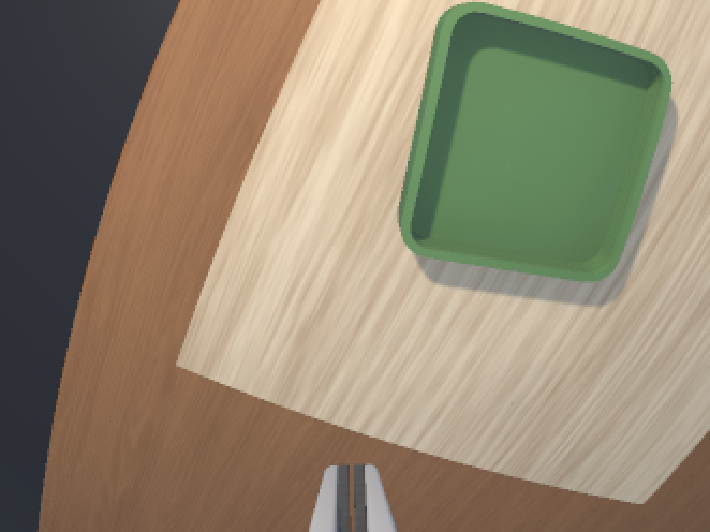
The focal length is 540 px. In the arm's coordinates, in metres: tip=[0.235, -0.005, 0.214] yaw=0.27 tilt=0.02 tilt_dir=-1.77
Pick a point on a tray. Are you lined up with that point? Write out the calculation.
Tray: at (530, 144)
Spot straight below the gripper: (350, 205)
Offset right in the picture ~ 0.091 m
Offset up in the picture ~ 0.032 m
Picture right, in the arm's axes = (cos(yaw), sin(yaw)) = (cos(0.27), sin(0.27)) = (0.964, 0.267)
Picture up, in the arm's axes = (-sin(yaw), cos(yaw)) = (-0.267, 0.964)
Move = offset right * picture right + offset up * picture up = 0.091 * (0.964, 0.267) + 0.032 * (-0.267, 0.964) = (0.079, 0.055) m
New position = tip + move = (0.235, -0.005) + (0.079, 0.055) = (0.314, 0.050) m
Length of the move = sqrt(0.079**2 + 0.055**2) = 0.096 m
Lined up (within 0.02 m)? 0.096 >= 0.02, so no
